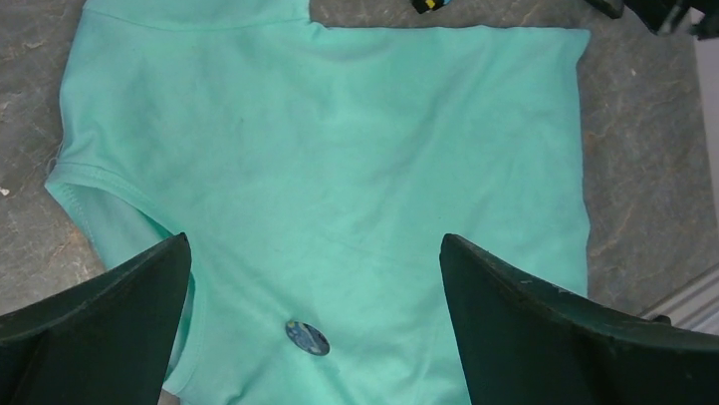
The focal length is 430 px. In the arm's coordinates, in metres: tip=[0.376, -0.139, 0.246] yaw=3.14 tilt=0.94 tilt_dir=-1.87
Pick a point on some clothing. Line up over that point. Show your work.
Clothing: pixel (312, 144)
Spot straight below the gripper: (216, 210)
Gap right in the picture: about 0.087 m
Gap up in the picture: about 0.058 m
Picture right, in the arm's axes = (cos(yaw), sin(yaw)) = (cos(3.14), sin(3.14)) = (-1.000, 0.002)
Picture up, in the arm's axes = (-sin(yaw), cos(yaw)) = (-0.002, -1.000)
Move = gap right * picture right + gap up * picture up = 0.087 * (-1.000, 0.002) + 0.058 * (-0.002, -1.000) = (-0.087, -0.058) m
New position = tip + move = (0.376, -0.139) + (-0.087, -0.058) = (0.289, -0.197) m
Length of the move = sqrt((-0.087)^2 + (-0.058)^2) = 0.105 m
Lined up before moving (within 0.02 m)? 0.105 >= 0.02, so no
